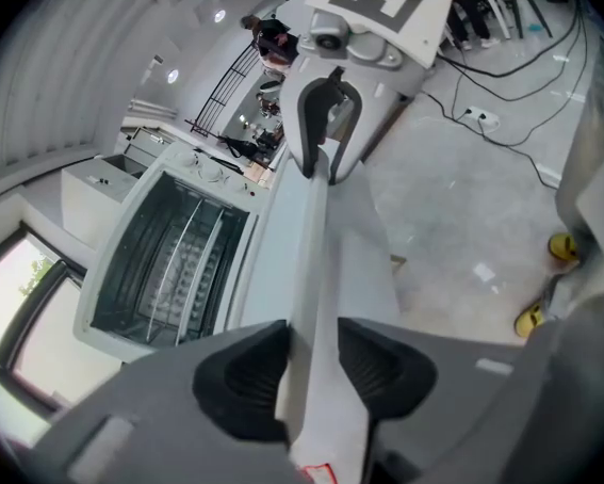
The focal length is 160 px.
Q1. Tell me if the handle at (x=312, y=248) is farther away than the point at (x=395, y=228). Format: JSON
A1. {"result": false}

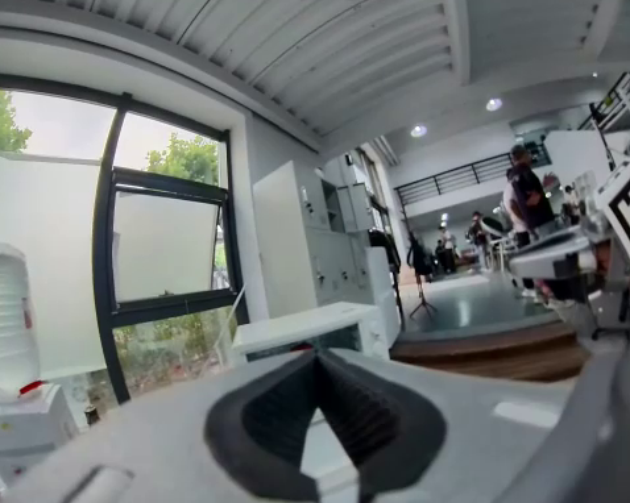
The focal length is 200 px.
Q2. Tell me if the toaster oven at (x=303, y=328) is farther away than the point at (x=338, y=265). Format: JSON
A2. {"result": false}

